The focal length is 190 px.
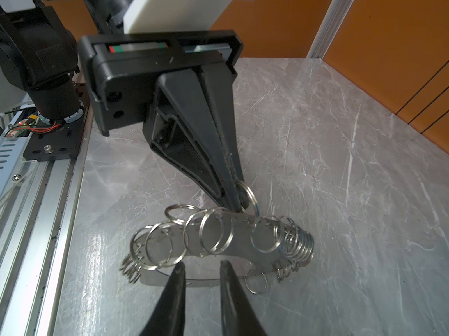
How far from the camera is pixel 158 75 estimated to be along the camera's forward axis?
90 mm

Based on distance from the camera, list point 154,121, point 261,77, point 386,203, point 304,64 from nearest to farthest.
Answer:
1. point 154,121
2. point 386,203
3. point 261,77
4. point 304,64

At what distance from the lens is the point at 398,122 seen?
50.4cm

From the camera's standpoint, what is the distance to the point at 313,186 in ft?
1.067

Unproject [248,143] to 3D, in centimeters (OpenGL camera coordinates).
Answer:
(4.4, 4.3, -35.9)

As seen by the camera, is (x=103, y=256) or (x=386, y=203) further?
(x=386, y=203)

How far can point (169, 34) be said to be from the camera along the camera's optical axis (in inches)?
3.94

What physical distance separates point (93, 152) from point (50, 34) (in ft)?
0.501

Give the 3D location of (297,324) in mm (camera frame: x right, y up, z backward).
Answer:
(73, -149, -207)

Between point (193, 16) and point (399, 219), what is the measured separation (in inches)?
15.08

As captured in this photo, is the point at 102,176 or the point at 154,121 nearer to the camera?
the point at 154,121

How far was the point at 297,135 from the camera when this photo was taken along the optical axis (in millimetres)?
404

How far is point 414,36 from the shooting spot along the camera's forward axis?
1.674ft

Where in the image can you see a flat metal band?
(240, 241)

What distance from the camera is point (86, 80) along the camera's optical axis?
8.8 centimetres

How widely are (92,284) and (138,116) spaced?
0.178 m

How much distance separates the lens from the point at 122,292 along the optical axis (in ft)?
0.610

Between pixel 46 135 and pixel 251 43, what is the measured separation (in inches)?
24.46
